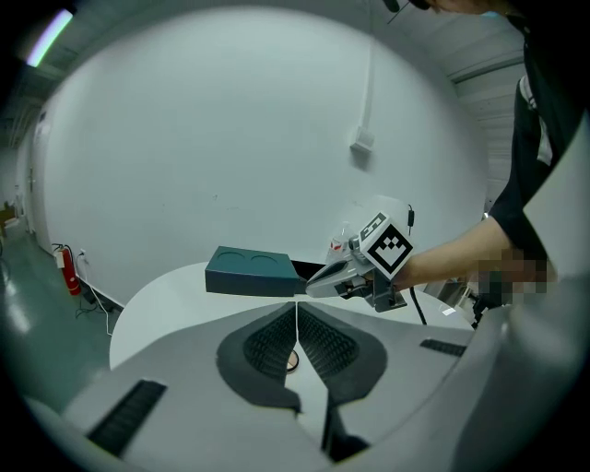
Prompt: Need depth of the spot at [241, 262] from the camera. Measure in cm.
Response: 37.8cm

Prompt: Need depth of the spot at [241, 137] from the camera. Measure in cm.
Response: 43.7cm

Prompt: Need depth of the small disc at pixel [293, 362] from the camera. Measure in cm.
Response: 19.6cm

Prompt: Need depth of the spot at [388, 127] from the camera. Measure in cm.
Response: 48.3cm

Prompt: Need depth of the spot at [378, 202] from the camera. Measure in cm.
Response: 45.1cm

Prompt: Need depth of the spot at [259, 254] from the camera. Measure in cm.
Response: 44.8cm

